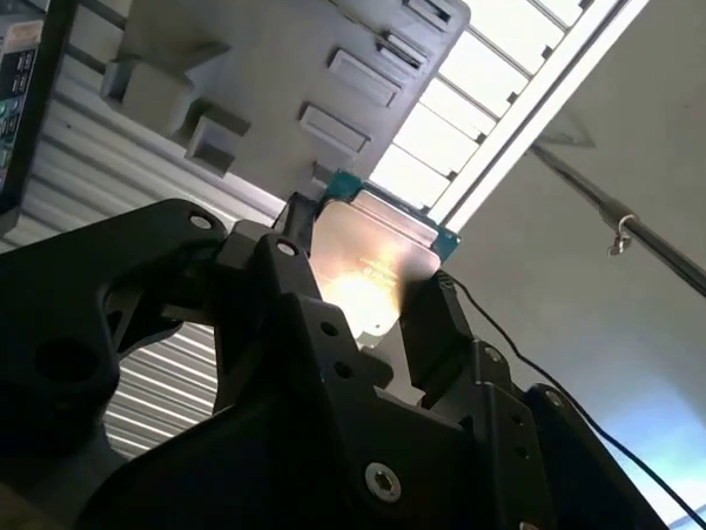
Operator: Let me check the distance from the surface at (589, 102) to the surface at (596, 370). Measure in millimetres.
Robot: 984
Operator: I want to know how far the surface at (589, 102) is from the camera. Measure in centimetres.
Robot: 118.5
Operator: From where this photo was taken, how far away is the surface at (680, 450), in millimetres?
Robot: 1936
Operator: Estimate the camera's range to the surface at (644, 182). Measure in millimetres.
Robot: 1297
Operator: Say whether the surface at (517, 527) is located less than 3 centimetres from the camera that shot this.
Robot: no
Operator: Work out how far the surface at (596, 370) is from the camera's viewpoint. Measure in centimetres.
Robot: 167.9
